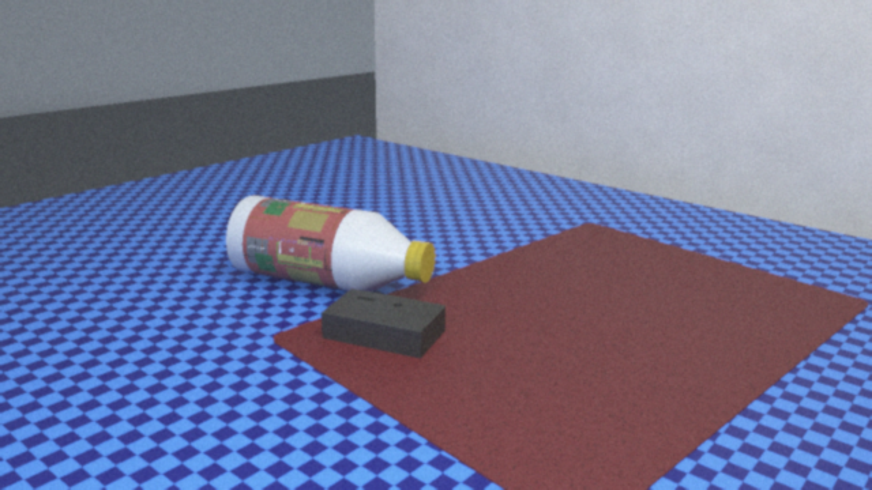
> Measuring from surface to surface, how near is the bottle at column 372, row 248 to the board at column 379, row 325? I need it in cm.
Around 1.3 cm
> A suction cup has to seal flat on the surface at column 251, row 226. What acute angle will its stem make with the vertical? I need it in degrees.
Around 56°
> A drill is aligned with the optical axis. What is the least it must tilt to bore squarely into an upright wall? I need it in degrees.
Around 20°
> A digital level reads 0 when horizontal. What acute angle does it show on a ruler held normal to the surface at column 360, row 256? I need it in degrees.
Around 14°
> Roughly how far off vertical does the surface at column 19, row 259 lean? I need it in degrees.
Around 90°
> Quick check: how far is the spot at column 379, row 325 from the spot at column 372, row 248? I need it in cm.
Around 7.9 cm
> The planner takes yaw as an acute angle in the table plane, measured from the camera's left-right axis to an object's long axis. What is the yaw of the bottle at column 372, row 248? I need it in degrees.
Around 23°
